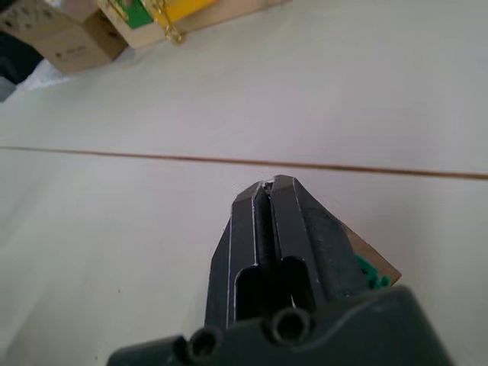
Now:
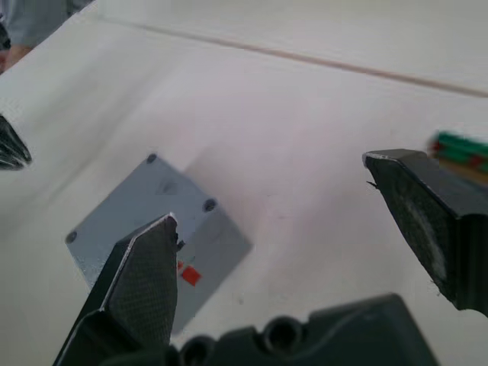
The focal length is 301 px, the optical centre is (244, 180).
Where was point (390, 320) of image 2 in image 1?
on the gripper
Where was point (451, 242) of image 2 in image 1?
on the gripper
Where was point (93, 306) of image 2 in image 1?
on the gripper
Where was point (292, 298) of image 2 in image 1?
out of view
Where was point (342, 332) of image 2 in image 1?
on the gripper
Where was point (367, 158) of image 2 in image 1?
on the gripper
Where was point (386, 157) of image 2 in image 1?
on the gripper
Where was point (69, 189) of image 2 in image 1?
out of view
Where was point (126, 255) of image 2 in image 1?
on the gripper
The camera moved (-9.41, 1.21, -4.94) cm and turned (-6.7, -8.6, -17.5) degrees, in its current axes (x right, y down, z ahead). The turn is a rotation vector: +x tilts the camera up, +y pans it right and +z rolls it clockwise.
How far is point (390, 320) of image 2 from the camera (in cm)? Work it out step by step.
In image 1: it moves with the camera, so can't triangulate
Depth ~ 4.6 cm
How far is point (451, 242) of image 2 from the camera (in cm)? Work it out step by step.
In image 1: it moves with the camera, so can't triangulate
Depth ~ 6.3 cm
